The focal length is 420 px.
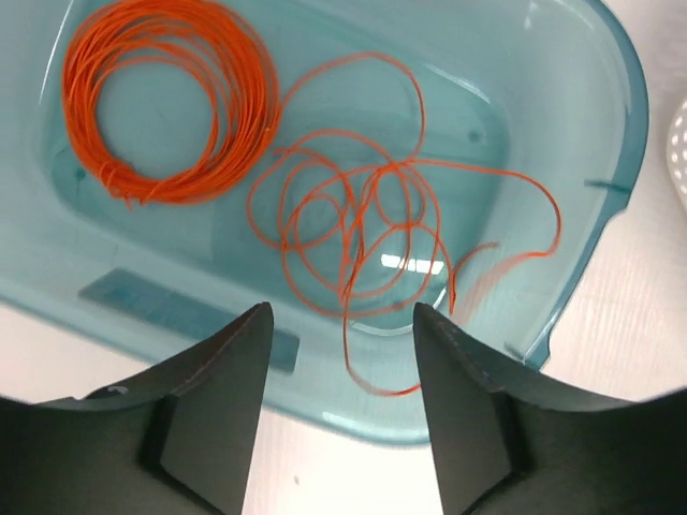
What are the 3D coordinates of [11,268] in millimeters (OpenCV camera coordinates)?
(-186, 2, 231)

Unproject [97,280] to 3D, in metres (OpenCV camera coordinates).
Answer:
(-0.145, 0.010, 0.244)

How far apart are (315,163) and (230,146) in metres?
0.057

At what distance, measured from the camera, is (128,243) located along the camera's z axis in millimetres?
289

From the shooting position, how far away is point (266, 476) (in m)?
0.320

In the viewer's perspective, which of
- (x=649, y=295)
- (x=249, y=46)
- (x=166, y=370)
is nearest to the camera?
(x=166, y=370)

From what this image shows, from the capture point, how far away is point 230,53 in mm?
267

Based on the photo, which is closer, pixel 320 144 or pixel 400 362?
pixel 320 144

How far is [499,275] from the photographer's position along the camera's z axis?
26.4 centimetres

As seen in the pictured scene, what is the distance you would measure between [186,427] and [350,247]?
0.740 feet

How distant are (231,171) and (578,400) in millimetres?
252

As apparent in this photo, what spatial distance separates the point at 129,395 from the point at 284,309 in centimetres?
22.8

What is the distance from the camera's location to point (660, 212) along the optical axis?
0.958 feet

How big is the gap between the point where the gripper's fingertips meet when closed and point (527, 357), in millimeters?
123

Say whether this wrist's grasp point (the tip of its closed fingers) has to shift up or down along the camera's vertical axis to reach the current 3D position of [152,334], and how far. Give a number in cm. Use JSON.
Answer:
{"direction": "down", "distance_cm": 2.0}

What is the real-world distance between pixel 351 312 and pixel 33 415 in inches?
10.31

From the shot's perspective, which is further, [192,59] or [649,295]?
[649,295]

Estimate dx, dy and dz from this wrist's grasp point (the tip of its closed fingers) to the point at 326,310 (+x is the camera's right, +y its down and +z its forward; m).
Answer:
(-0.012, 0.016, 0.150)

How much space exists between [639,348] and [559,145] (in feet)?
0.573

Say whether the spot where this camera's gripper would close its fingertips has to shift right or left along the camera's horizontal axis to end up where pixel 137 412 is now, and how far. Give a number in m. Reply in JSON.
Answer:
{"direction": "left", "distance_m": 0.026}

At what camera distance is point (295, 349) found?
0.888 feet

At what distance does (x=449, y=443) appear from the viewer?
10.0 centimetres

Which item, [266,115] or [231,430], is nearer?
[231,430]

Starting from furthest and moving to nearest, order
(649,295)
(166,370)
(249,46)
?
(649,295) → (249,46) → (166,370)

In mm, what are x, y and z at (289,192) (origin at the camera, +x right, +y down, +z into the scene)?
(-39, -49, 286)

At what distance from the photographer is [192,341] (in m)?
0.227

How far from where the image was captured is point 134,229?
0.288m
